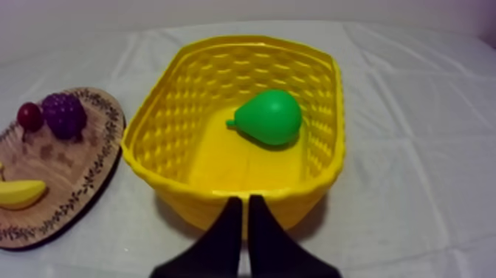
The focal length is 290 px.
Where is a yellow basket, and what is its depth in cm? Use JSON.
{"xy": [155, 140], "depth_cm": 26.6}
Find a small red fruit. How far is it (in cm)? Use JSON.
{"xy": [29, 116], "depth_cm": 35.9}
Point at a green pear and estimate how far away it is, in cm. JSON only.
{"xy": [270, 116], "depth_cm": 32.1}
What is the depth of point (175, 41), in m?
0.537
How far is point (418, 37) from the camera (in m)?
0.557
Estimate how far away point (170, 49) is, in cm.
51.7
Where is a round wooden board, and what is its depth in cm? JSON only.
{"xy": [88, 174], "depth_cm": 31.0}
